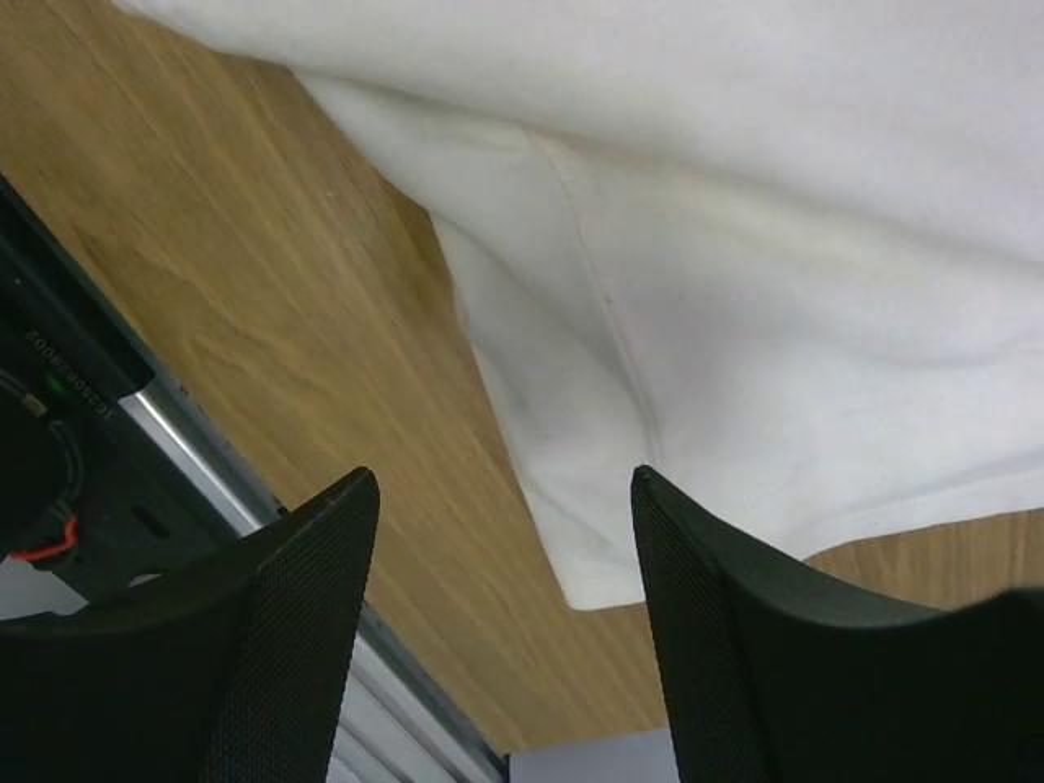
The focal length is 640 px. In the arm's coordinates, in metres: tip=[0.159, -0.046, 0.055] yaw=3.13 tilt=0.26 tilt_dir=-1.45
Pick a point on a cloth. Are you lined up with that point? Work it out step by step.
Cloth: pixel (741, 227)
Where the gripper would land: (507, 397)
Gap right in the picture ≈ 0.058 m
Gap up in the picture ≈ 0.044 m
Picture right, in the arm's axes = (cos(yaw), sin(yaw)) = (cos(3.13), sin(3.13)) = (-1.000, 0.012)
Picture up, in the arm's axes = (-sin(yaw), cos(yaw)) = (-0.012, -1.000)
Move = gap right · picture right + gap up · picture up = 0.058 · (-1.000, 0.012) + 0.044 · (-0.012, -1.000) = (-0.059, -0.043) m
Target = tip + move = (0.159, -0.046) + (-0.059, -0.043) = (0.100, -0.089) m
Length of the move = √((-0.059)² + (-0.043)²) = 0.073 m
Lined up (within 0.02 m)? 0.073 ≥ 0.02, so no
